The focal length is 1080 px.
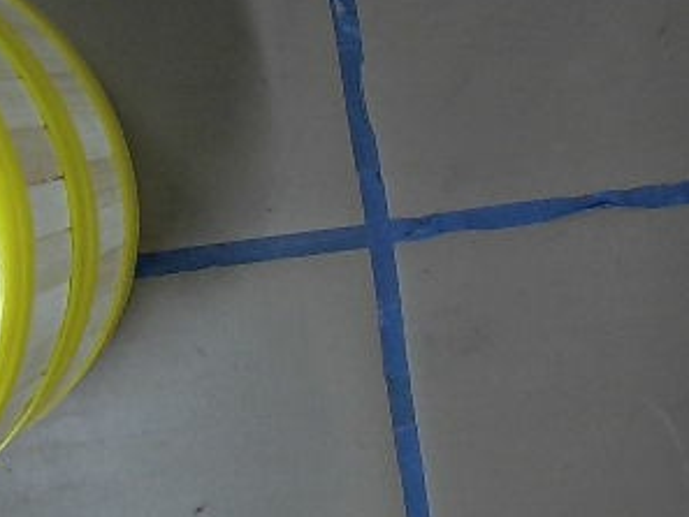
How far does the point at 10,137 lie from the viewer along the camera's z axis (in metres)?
0.341

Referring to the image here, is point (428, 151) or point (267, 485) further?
point (267, 485)

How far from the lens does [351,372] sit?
1.498 ft

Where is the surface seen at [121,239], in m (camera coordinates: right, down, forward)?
(-0.086, -0.007, 0.429)

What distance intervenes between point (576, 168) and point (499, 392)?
100mm

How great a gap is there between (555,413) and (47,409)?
0.205 metres

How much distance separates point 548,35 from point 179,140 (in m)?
0.155

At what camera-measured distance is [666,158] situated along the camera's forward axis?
43.0 cm

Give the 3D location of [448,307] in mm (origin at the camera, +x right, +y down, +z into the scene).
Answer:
(44, 20, 448)

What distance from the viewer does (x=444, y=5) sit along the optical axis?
16.84 inches

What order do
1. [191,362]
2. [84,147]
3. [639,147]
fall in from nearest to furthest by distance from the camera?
[84,147]
[639,147]
[191,362]

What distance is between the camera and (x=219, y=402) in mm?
464

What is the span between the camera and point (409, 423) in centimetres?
45.8

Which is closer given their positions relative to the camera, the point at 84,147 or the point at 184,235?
the point at 84,147

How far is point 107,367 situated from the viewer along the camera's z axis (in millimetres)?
466

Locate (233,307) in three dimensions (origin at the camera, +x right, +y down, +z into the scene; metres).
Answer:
(-0.046, 0.020, 0.456)

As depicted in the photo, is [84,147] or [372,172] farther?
[372,172]

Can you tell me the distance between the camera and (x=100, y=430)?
471 millimetres

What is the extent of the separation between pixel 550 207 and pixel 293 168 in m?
0.107

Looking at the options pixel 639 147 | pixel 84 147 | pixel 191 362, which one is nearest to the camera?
pixel 84 147

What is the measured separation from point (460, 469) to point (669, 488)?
0.293 feet

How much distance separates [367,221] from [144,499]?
0.510ft

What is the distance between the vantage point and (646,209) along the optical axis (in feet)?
1.424
